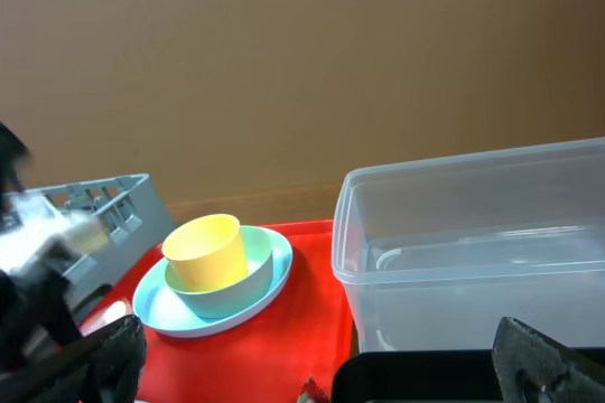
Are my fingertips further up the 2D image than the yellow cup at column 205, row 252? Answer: No
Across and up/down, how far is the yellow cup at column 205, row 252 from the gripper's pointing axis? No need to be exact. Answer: Left by 11 centimeters, down by 12 centimeters
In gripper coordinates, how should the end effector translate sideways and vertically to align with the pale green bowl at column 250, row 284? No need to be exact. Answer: Left by 7 centimeters, down by 15 centimeters
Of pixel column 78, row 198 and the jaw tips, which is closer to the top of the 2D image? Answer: Pixel column 78, row 198
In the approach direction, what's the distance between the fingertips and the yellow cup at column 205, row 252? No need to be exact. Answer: 22 centimeters
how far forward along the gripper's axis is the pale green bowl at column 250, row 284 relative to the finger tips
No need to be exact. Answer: 21 centimeters
